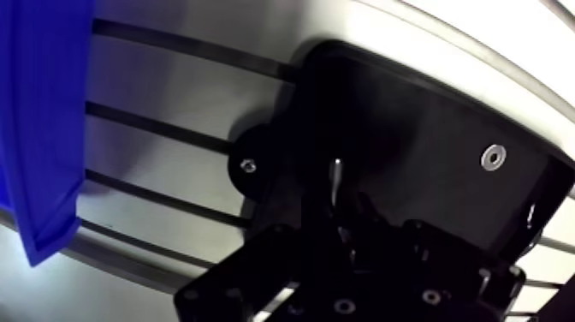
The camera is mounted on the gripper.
At what distance from the camera does the surface at (59, 259) appear, in millimeters? No need to be exact.
Answer: 228 mm
At what distance from the camera does the surface at (472, 182) appear, in millimeters? No need to be exact.
Answer: 177 mm
At what distance from the camera does the surface at (121, 32) appear, in millimeters? No need to be exact.
Answer: 151 mm
At what distance from the camera does the surface at (478, 113) appear, in millimeters? No need to be exact.
Answer: 153 mm
At what distance from the camera does the surface at (375, 171) appear, in millimeters? No need to be exact.
Answer: 176 mm
At what distance from the camera does the surface at (180, 248) appear, in millimeters? No need to be exact.
Answer: 224 mm
